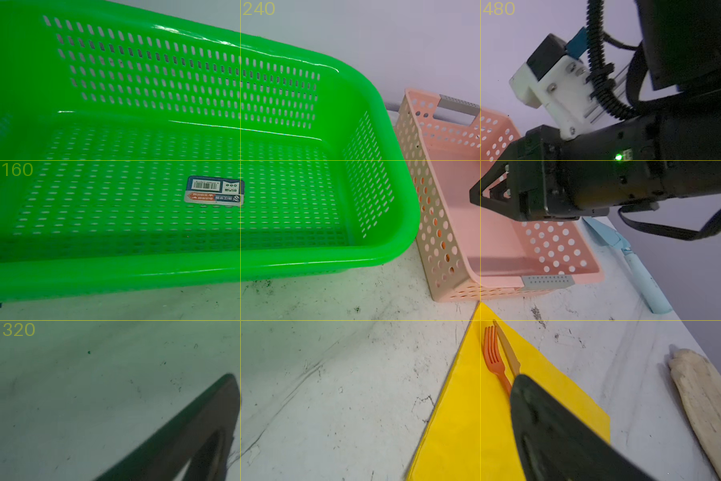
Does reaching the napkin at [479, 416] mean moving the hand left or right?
Right

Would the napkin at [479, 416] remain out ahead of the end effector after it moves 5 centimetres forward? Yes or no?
Yes

